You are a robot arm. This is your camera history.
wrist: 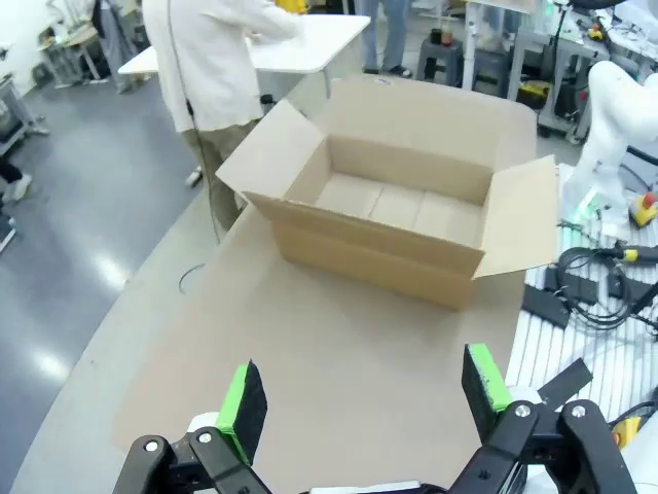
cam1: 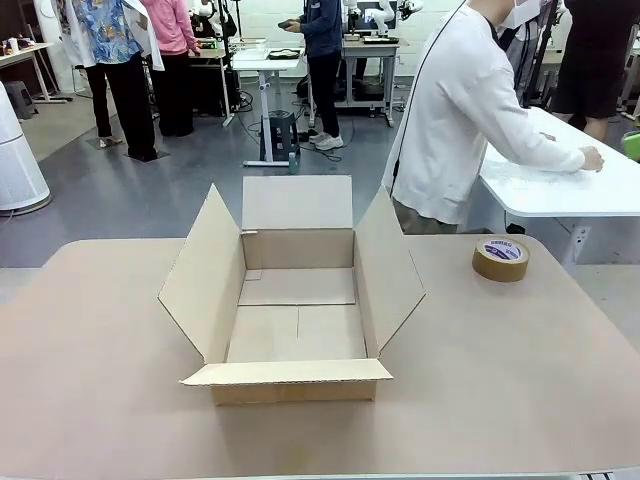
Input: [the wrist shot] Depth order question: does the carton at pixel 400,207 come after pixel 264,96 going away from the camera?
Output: nope
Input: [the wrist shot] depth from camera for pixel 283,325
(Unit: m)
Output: 0.64 m
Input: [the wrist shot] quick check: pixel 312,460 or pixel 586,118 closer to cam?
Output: pixel 312,460
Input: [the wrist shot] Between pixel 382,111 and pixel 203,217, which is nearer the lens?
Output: pixel 382,111
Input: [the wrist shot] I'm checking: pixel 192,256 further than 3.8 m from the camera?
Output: nope
